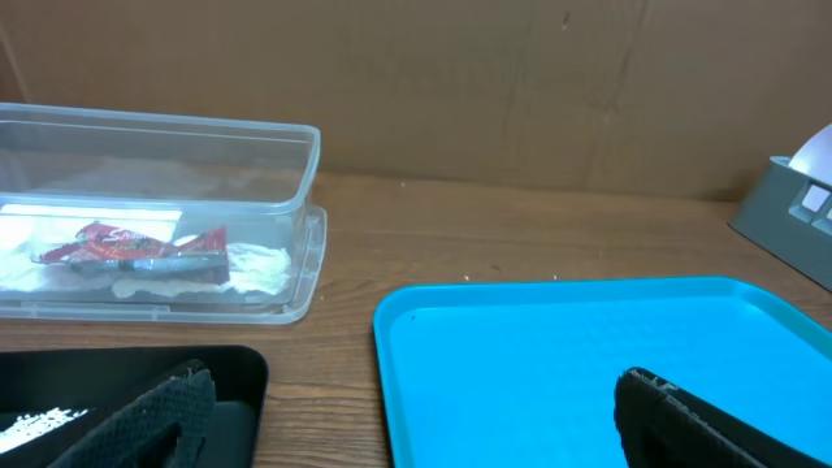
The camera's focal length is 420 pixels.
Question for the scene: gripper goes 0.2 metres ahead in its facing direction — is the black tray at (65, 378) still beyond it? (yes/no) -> no
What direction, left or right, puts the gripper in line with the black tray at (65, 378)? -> left
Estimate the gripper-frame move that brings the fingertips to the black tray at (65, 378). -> left 0.206 metres, down 0.111 metres, forward 0.112 metres
